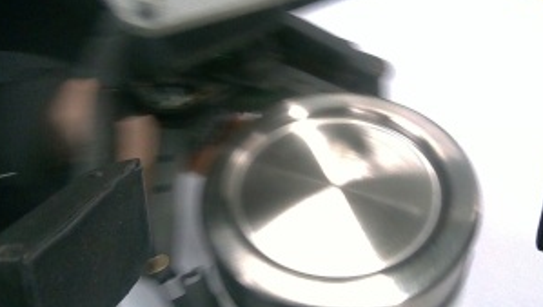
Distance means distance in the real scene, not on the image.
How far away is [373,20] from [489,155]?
0.752ft

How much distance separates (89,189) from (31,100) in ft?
0.54

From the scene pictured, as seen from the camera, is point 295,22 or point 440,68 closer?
point 295,22

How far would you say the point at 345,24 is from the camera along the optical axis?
0.46 m

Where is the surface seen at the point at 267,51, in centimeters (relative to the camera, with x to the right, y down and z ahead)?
(-0.1, -3.6, 13.8)

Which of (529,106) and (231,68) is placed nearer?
(231,68)

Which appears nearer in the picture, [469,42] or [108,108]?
[108,108]

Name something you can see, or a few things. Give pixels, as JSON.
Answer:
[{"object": "lid", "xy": [340, 204]}]

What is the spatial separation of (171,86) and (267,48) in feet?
0.12

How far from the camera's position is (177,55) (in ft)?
0.32

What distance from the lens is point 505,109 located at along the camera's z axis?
32.7cm

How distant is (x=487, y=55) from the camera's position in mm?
378

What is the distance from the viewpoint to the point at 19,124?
0.21 meters

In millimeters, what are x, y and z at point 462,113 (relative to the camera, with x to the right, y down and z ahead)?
(168, -35, 334)

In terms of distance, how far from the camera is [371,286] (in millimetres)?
77

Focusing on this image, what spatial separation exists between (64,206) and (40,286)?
0.02 m

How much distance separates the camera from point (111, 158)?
11.9cm

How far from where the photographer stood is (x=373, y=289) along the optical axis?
0.251ft
